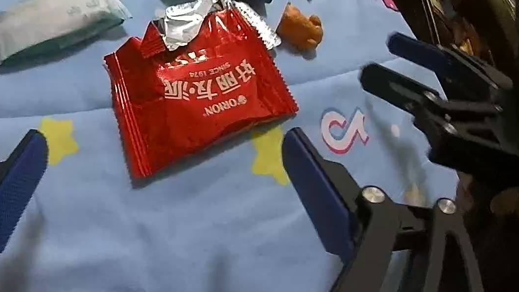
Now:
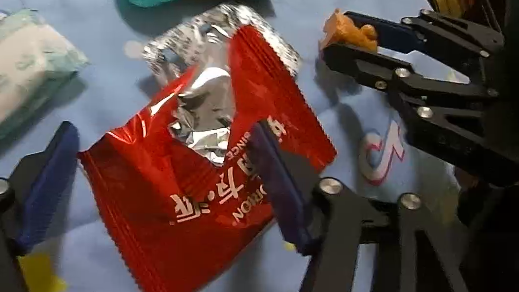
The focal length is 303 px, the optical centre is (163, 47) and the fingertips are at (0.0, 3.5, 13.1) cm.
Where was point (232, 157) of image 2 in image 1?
[212, 74]
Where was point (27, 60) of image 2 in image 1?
[94, 3]
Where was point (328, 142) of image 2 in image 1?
[292, 99]
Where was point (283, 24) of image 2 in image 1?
[271, 20]
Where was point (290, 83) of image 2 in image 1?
[264, 49]
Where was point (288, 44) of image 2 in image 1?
[272, 30]
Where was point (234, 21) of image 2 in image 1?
[231, 7]
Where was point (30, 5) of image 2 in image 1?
out of view
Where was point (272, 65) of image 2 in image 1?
[252, 35]
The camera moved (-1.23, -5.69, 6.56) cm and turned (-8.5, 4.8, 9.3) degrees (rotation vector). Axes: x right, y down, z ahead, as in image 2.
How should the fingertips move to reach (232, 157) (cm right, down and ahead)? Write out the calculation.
Same point in image 1: (212, 74)
Lens distortion: small
Without the rotation = (212, 74) rotated by (8.5, -4.8, -9.3) degrees = (186, 23)
Shift in y = 23 - 157 = -134 px
Pixels from centre = 23 - 47 = -24 px
Depth = (focal length * move down - pixels from centre * move ahead) / shift = (303 * (-5.69) - (-24) * 6.56) / (-134) = (-1724.07 - (-157.44)) / (-134) = -1566.63 / (-134) = 11.7 cm
Right of the camera: about 2.8 cm
Down from the camera: about 4.5 cm
Offset = (right, down, depth) - fingertips = (2.8, 4.5, 11.7) - (0.0, 3.5, 13.1) = (2.8, 1.0, -1.4) cm
If I closed now, would that point be between the fingertips? maybe
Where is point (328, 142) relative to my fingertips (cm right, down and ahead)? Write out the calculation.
Same point in image 1: (292, 99)
Lens distortion: too large to triangulate
Estimated depth: about 13.7 cm
Right of the camera: about 8.7 cm
Down from the camera: about 5.0 cm
Offset = (right, down, depth) - fingertips = (8.7, 5.0, 13.7) - (0.0, 3.5, 13.1) = (8.7, 1.5, 0.6) cm
If I closed now, would that point be between the fingertips? no
